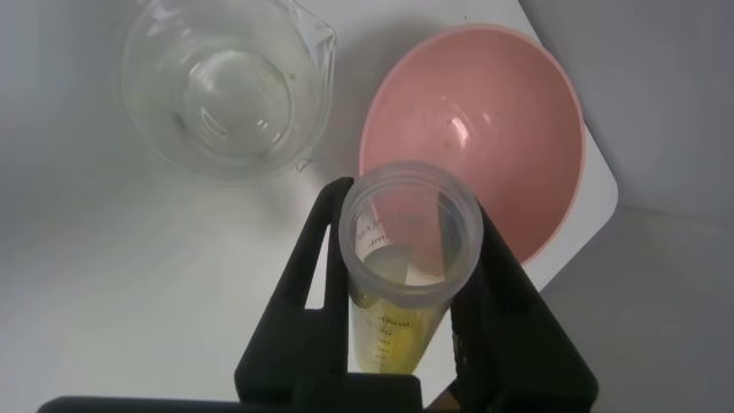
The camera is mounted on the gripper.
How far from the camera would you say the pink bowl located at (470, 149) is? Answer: 27.6 centimeters
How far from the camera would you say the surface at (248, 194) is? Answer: 25.1 centimeters
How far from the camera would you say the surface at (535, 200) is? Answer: 25.5 centimeters
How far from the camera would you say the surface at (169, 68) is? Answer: 22.4 centimeters
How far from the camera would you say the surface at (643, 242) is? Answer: 35.4 centimeters
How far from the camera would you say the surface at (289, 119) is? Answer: 24.8 centimeters
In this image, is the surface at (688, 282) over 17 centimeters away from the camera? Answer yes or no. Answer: yes
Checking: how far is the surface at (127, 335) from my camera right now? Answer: 24.4 centimeters
